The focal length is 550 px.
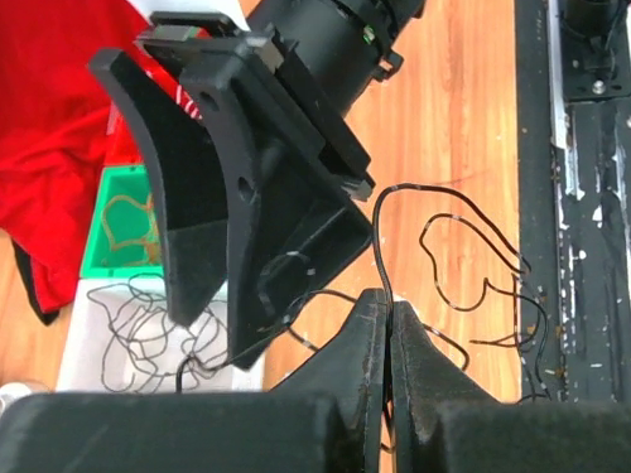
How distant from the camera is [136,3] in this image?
20.9cm

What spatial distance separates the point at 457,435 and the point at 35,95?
0.725m

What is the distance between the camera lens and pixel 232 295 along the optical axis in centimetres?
21.2

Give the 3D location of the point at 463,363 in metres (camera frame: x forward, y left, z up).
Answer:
(0.496, -0.140, -0.120)

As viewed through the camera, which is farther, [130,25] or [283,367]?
[130,25]

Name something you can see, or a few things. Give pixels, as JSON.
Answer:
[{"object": "cable", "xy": [439, 230]}]

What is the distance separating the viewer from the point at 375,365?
96 mm

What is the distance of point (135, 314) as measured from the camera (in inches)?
22.94

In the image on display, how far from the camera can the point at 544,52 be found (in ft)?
1.899

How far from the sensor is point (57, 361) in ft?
2.100

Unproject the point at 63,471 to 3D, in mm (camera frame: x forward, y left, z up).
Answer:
(34, 15, -14)

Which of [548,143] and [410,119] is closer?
[548,143]

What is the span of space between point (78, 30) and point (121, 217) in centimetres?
20.1

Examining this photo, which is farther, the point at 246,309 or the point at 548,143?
the point at 548,143

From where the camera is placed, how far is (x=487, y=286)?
51.4cm

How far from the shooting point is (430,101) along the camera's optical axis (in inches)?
23.61

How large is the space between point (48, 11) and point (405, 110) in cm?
37.7

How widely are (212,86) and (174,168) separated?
75 mm
